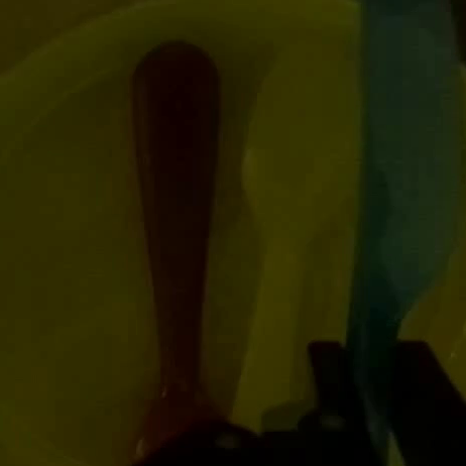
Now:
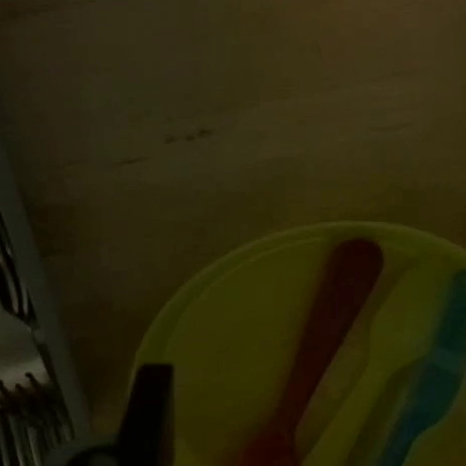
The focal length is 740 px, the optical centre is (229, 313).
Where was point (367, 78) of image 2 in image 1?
out of view
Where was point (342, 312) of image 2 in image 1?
[190, 177]
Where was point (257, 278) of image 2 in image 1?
[37, 172]
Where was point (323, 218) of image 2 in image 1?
[92, 32]
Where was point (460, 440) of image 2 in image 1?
[441, 303]
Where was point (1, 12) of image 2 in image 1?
out of view
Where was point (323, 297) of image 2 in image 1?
[150, 164]
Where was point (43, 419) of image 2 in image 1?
out of view
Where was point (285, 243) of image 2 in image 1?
[52, 97]
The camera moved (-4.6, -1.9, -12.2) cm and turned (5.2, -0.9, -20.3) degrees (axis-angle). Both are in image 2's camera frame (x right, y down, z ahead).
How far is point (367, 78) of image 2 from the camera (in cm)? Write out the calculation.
Same point in image 1: out of view, so can't triangulate
Depth: about 28.0 cm
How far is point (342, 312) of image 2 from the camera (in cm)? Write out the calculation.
Same point in image 1: (190, 177)
Lens distortion: small
Without the rotation = (190, 177) rotated by (-5.2, 0.9, 20.3) degrees = (239, 241)
Disparity in x = 239 - 342 = -103 px
Pixels from centre = 239 - 229 = 10 px
Depth = (focal length * move right - pixels from centre * move ahead) / disparity = (740 * (-4.6) - 10 * (-12.2)) / (-103) = (-3404 - (-122)) / (-103) = -3282 / (-103) = 31.9 cm
